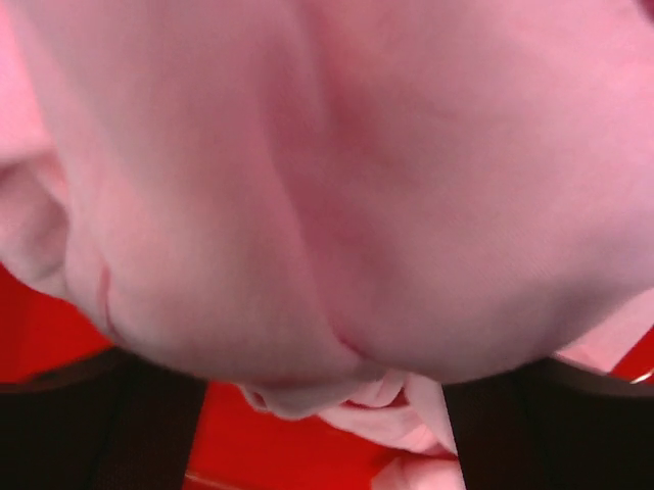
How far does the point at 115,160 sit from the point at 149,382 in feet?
0.15

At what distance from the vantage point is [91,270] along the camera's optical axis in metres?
0.08

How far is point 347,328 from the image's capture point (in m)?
0.08

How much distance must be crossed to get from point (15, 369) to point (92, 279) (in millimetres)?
145

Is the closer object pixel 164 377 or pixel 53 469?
pixel 53 469

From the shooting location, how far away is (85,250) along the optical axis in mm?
79

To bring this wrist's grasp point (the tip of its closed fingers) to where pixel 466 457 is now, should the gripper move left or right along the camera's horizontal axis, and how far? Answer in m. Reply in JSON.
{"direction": "right", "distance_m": 0.037}

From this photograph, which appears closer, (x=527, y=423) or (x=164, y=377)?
(x=527, y=423)

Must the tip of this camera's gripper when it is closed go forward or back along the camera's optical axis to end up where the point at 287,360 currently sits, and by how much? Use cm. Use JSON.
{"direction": "back", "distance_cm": 7.4}

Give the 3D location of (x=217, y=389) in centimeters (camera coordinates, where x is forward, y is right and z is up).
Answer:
(19.1, -5.3, -6.7)

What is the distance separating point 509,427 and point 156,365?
2.91 inches

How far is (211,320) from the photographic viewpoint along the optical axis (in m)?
0.07

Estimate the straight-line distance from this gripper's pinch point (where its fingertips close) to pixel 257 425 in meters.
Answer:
0.10

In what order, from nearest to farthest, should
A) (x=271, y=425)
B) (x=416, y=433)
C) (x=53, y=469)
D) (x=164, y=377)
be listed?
1. (x=53, y=469)
2. (x=164, y=377)
3. (x=416, y=433)
4. (x=271, y=425)

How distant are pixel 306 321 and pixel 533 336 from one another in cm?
4.5

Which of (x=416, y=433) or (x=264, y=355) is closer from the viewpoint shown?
(x=264, y=355)

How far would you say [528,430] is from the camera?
2.75 inches

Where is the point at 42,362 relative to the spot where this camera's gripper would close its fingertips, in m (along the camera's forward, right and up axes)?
(0.030, -0.127, -0.032)

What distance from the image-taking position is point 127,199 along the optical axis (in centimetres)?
7.6

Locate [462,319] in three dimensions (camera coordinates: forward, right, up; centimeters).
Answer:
(7.4, 2.5, -1.3)

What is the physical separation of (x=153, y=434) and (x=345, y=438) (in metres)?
0.14

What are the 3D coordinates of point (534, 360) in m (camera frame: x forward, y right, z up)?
(0.083, 0.043, -0.023)

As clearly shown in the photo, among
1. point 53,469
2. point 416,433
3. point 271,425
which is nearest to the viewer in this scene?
point 53,469

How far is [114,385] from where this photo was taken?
0.07m

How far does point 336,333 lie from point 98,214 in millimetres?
51

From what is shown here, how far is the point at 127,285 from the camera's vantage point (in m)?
0.08

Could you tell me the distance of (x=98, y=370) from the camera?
0.08 m
